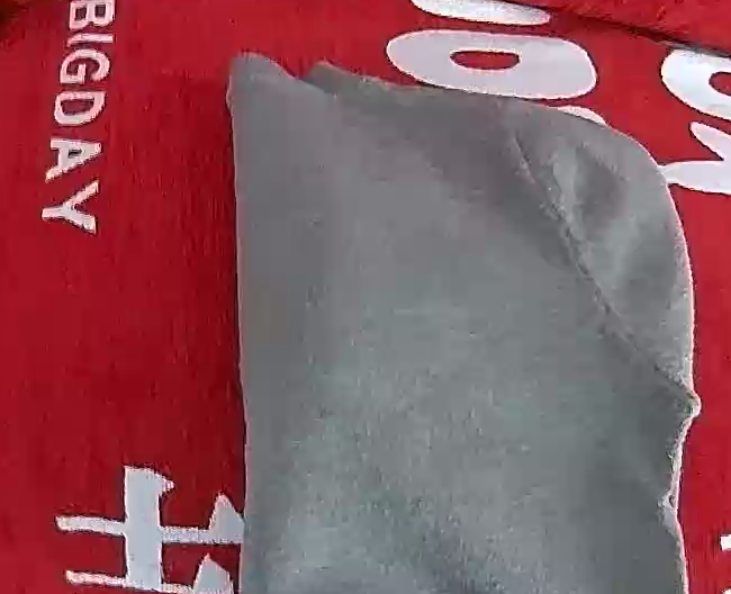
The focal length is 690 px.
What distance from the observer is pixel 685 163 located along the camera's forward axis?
1.376 ft

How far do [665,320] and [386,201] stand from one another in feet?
0.46

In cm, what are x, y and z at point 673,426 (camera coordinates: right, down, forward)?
(13.7, 5.1, 28.2)

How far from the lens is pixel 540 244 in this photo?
1.022ft

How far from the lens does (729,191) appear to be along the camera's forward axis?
16.36 inches

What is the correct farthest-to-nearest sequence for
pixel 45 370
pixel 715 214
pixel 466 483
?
pixel 715 214
pixel 45 370
pixel 466 483

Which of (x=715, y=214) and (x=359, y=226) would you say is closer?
(x=359, y=226)

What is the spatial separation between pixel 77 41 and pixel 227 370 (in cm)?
25.9

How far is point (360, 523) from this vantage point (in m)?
0.26

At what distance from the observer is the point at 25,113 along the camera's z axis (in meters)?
0.39

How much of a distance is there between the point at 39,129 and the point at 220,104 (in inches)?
4.42

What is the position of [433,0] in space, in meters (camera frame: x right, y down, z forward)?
(0.050, -0.204, 0.446)

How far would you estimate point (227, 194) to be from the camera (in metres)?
0.36

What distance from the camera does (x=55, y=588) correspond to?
27.9 centimetres

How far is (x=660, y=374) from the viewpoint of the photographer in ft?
0.95

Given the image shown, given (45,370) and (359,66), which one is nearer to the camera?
(45,370)

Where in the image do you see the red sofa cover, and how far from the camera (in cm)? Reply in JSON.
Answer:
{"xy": [1, 360], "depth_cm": 32.1}

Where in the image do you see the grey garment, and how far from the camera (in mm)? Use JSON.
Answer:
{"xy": [449, 360], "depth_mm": 285}

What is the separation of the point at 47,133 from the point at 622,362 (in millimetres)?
340
